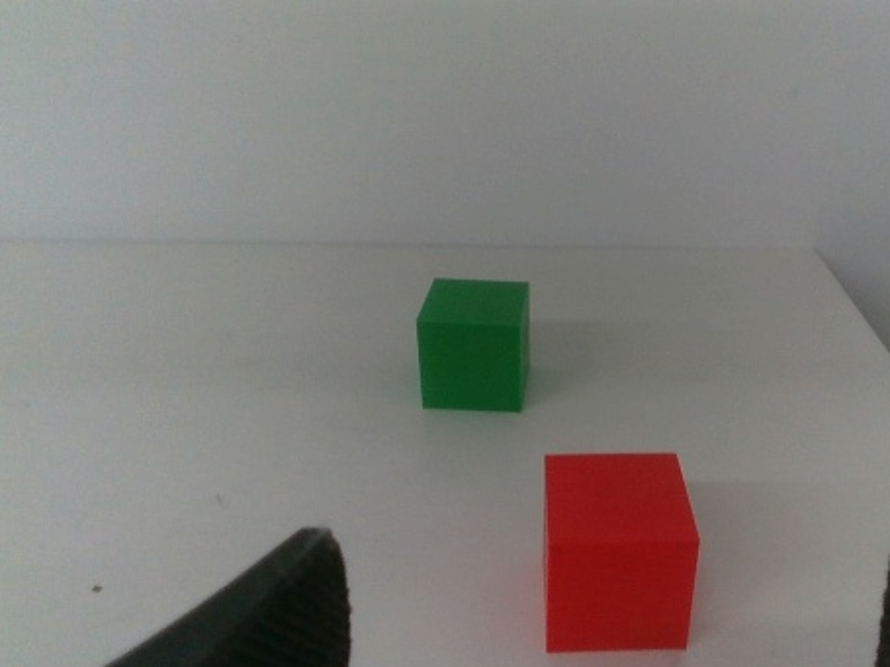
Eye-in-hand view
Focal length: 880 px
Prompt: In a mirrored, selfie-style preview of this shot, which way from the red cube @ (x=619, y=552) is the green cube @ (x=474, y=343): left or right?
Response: Right.

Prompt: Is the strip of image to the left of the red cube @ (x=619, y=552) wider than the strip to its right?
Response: Yes.

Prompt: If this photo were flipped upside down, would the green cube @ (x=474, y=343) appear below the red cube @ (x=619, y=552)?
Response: Yes.

